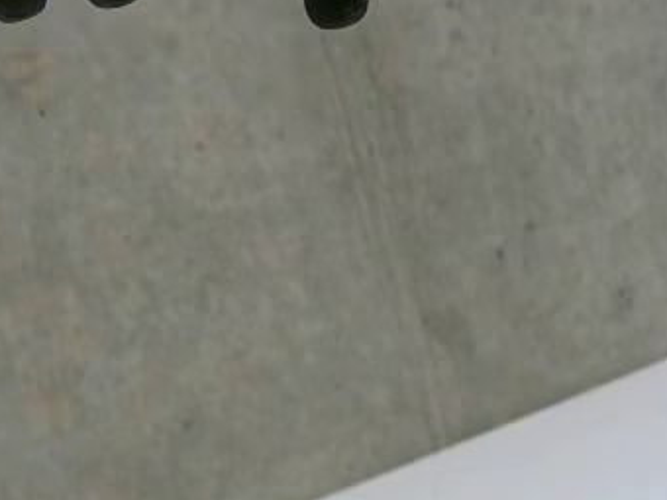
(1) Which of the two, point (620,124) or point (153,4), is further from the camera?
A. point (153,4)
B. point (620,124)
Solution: B.
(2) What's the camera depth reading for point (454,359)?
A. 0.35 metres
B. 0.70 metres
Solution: B.
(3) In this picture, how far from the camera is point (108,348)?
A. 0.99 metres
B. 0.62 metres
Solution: B.
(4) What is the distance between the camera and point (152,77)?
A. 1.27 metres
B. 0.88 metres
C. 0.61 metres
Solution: C.
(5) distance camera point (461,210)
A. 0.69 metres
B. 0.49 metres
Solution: A.
